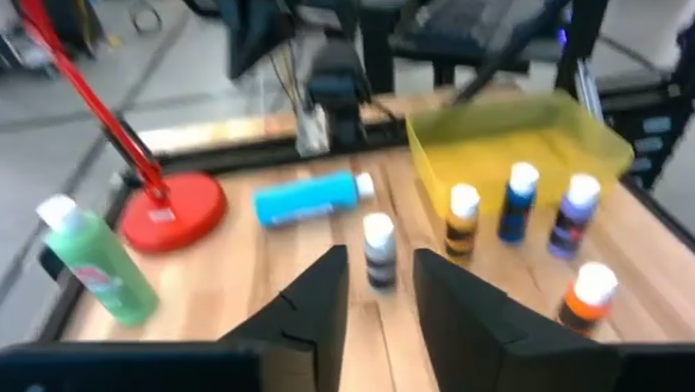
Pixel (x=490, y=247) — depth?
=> approx. 47.0 cm
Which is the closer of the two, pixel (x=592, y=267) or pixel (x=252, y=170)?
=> pixel (x=592, y=267)
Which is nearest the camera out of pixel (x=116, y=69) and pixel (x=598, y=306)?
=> pixel (x=598, y=306)
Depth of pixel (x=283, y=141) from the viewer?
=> approx. 66.6 cm
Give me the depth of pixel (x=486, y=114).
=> approx. 62.0 cm
